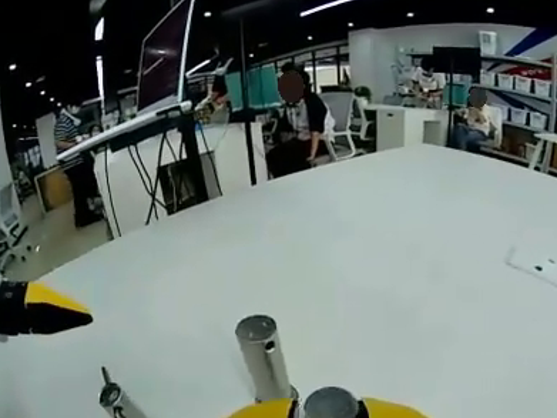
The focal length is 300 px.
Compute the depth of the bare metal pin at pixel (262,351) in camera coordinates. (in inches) Somewhere near 5.0 in.
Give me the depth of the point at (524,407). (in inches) Approximately 4.2 in.
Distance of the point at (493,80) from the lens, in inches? Close to 144.6 in.
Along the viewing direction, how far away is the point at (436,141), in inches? I'd estimate 131.3 in.
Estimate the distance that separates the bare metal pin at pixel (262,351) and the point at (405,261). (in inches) ~7.9 in
